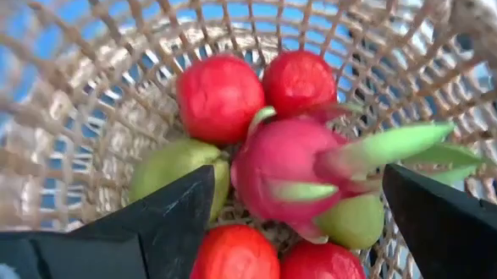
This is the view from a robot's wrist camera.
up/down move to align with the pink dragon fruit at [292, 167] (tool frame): down by 4 centimeters
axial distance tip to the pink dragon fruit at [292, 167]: 8 centimeters
